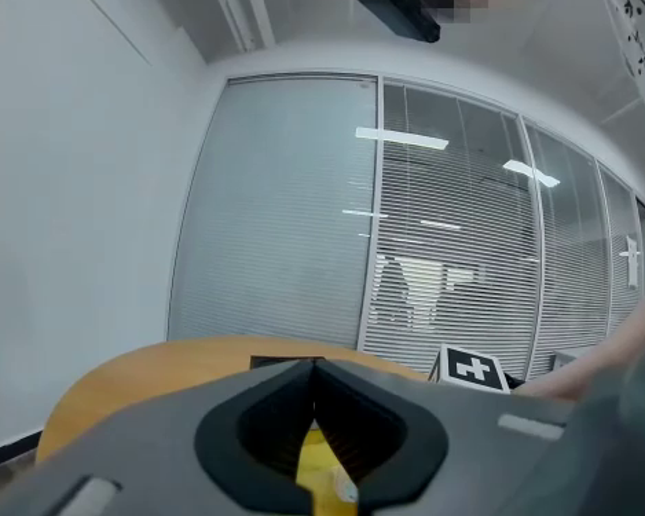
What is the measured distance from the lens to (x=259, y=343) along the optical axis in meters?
0.793

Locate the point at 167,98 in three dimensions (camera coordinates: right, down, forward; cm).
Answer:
(-108.8, -114.1, 103.4)

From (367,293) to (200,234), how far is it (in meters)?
1.007

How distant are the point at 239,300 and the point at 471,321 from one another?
125.9cm

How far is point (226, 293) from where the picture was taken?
41.82 inches

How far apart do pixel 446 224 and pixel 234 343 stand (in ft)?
3.888

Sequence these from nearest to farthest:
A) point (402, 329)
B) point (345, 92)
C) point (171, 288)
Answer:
point (402, 329) < point (171, 288) < point (345, 92)

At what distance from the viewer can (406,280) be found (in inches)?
40.21

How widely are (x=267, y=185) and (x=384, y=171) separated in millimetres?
665

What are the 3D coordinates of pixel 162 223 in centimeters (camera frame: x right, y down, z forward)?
(-100.5, -22.0, 110.4)

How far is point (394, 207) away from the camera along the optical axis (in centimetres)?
106.9

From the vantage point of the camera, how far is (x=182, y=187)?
1153mm

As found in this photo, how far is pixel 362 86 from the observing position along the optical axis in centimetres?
118.9

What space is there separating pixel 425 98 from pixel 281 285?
156.5cm

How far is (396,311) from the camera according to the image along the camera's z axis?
1004mm

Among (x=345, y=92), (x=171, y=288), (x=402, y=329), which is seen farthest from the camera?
(x=345, y=92)

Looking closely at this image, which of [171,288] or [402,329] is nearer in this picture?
[402,329]

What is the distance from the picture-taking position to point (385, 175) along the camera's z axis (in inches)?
43.03

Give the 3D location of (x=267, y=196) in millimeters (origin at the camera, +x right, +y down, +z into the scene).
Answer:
(-307, -349, 1116)

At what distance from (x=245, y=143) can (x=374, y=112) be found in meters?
0.847

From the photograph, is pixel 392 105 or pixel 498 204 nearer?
pixel 498 204

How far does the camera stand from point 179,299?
1076mm

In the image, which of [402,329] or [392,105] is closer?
[402,329]
